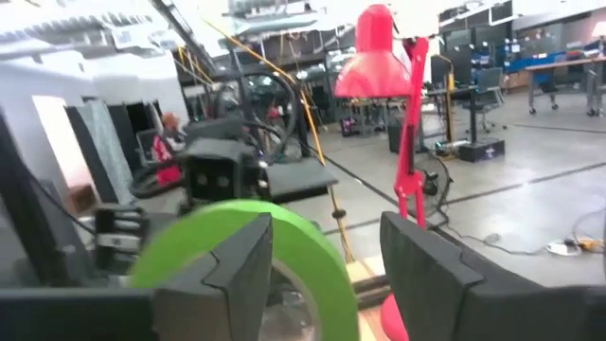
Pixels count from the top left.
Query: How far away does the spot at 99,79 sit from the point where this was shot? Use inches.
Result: 207.6
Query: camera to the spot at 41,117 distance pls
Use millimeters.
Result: 4294
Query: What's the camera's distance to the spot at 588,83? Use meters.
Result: 5.477
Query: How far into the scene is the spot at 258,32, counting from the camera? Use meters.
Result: 5.643
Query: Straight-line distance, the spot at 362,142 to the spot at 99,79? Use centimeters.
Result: 519.1
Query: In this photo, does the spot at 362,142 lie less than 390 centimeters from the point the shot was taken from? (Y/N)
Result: N.
